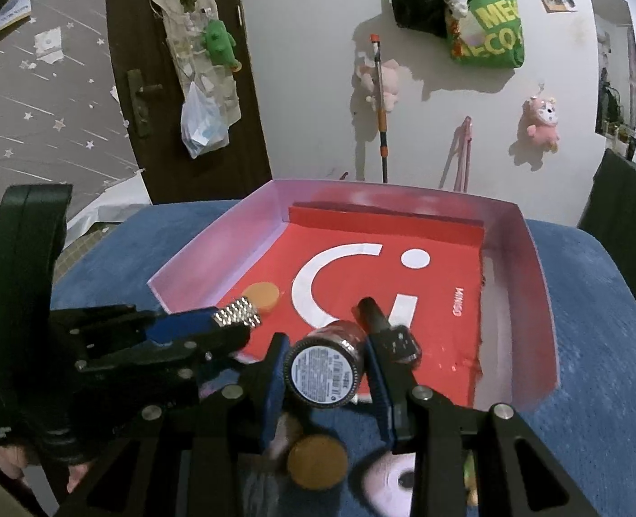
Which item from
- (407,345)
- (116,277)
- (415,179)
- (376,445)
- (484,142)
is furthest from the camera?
(415,179)

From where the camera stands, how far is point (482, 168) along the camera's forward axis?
1100 millimetres

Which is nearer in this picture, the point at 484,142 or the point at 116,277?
the point at 116,277

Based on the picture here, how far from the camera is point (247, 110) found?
4.124 ft

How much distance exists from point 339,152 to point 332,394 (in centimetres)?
140.0

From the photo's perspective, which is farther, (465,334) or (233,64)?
(233,64)

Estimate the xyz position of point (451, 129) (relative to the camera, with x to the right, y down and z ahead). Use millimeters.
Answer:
(598, -596, 1054)

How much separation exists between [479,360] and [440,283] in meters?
0.095

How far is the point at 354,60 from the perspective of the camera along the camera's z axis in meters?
1.022

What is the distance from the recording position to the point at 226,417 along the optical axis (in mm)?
63

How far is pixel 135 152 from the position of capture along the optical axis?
745 millimetres

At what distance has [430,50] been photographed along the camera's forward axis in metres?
0.862

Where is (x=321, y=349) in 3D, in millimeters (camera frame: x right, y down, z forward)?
(1, 32, 95)

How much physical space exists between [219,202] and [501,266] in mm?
482

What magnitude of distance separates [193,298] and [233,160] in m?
1.140

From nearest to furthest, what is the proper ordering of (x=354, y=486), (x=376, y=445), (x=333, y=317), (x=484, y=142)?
(x=354, y=486), (x=376, y=445), (x=333, y=317), (x=484, y=142)

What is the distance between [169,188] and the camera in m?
0.915

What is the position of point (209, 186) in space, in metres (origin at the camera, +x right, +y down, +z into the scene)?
(-0.478, -0.320, 1.126)

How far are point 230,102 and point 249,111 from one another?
0.193 metres

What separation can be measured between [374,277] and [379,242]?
60 mm

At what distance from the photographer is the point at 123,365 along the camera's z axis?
0.095 meters

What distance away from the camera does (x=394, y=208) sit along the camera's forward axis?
317mm

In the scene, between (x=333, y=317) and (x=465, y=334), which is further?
(x=333, y=317)
